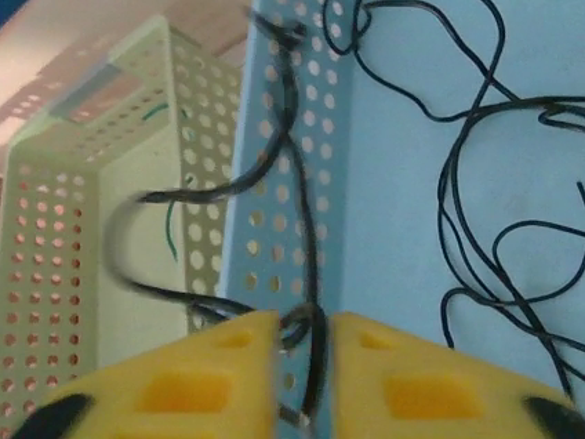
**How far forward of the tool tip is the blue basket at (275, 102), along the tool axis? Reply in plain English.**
Moving straight along its axis, the tool tip reaches the level of the blue basket at (275, 102) after 18.9 cm.

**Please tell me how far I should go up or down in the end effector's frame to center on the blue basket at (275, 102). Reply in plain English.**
The up/down offset of the blue basket at (275, 102) from the tool axis, in the end effector's frame, is 3.4 cm down.

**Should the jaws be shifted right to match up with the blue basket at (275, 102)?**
no

